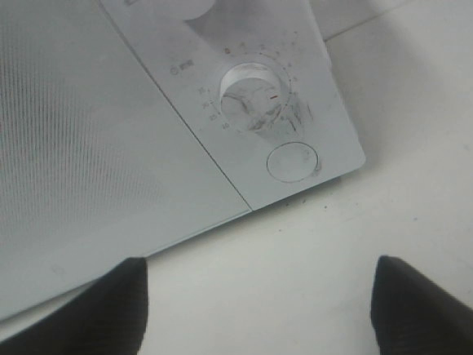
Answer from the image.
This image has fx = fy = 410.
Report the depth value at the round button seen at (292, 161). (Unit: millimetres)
282 mm
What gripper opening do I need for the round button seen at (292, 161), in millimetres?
35 mm
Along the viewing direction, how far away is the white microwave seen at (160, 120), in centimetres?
25.5 cm
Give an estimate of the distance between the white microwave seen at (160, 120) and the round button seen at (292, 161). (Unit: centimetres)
9.2 cm
